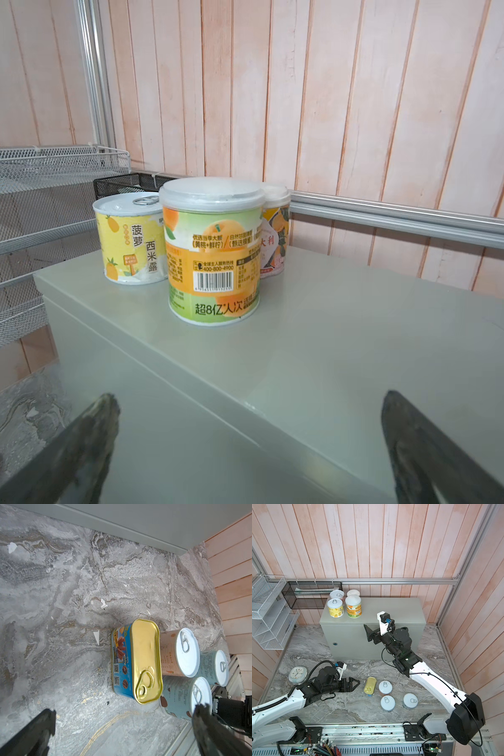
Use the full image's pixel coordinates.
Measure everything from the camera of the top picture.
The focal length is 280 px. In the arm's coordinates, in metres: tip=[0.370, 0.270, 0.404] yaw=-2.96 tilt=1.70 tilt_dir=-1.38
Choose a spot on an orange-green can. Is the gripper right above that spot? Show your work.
Orange-green can: at (212, 257)
Going straight down, the gripper lands at: (242, 499)
Gap right in the picture ≈ -0.020 m
Gap up in the picture ≈ 0.099 m
Picture right, in the arm's axes = (cos(yaw), sin(yaw)) = (cos(-2.96), sin(-2.96)) = (-0.984, -0.181)
Picture up, in the arm's axes = (-sin(yaw), cos(yaw)) = (0.181, -0.984)
Move = gap right * picture right + gap up * picture up = -0.020 * (-0.984, -0.181) + 0.099 * (0.181, -0.984) = (0.038, -0.094) m
New position = tip + move = (0.370, 0.270) + (0.038, -0.094) = (0.408, 0.176) m
Length of the move = sqrt(0.038^2 + (-0.094)^2) = 0.101 m
Lined up (within 0.02 m)? 0.101 >= 0.02, so no
